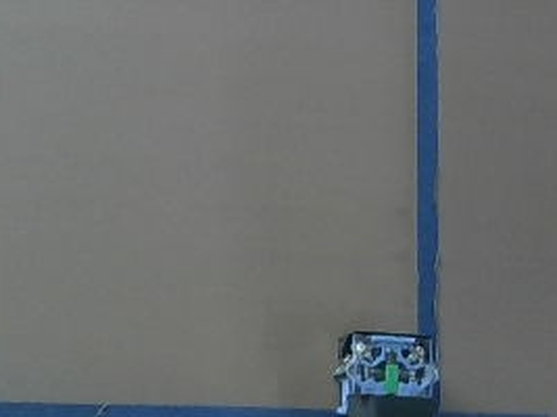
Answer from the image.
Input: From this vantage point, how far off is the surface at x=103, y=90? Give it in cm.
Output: 42.3cm.
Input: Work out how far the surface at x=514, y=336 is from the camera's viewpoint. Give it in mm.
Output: 438mm.
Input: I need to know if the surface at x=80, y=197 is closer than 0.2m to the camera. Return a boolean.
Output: False
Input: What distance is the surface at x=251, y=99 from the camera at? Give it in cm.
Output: 43.5cm.
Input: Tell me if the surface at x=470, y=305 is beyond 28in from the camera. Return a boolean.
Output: False
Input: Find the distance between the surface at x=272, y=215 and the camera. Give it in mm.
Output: 428mm.
